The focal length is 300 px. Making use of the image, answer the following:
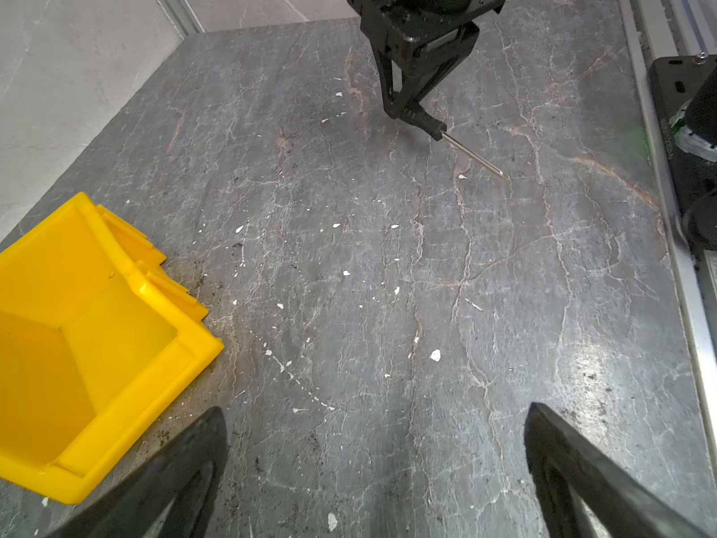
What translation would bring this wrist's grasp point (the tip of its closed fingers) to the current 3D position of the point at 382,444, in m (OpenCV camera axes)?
(0.011, 0.059, 0.104)

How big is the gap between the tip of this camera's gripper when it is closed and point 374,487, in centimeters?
12.3

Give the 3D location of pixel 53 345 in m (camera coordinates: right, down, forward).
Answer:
(-0.280, 0.066, 0.297)

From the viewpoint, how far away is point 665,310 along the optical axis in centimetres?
18.9

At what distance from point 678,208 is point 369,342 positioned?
25.6 centimetres

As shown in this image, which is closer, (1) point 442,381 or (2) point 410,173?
(1) point 442,381

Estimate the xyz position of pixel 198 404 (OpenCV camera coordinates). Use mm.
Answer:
(-124, 99, 246)

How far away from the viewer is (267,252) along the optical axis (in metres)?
0.30

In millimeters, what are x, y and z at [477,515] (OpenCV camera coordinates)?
(68, 131, 171)

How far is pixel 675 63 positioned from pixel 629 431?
0.33 meters

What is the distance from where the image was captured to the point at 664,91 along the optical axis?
25.4 cm

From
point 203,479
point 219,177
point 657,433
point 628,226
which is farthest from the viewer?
point 219,177

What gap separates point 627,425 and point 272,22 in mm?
708

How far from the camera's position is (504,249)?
0.781ft

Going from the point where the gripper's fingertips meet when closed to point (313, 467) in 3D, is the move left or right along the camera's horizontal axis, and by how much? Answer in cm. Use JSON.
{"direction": "left", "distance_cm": 3.4}

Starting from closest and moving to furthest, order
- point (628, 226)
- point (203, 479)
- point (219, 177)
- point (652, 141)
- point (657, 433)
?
point (203, 479), point (657, 433), point (628, 226), point (652, 141), point (219, 177)

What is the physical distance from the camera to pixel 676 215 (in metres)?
0.21

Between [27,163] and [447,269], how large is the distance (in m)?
0.60

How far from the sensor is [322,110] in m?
0.39

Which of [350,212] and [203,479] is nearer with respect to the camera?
[203,479]

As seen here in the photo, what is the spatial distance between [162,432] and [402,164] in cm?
30.2

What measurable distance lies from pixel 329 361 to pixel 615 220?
9.72 inches

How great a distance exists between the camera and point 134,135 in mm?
481

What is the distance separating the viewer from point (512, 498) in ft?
0.56

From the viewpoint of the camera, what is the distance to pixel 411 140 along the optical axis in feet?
1.06

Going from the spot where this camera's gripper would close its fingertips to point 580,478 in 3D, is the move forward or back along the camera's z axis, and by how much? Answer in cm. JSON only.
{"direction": "back", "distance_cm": 2.6}
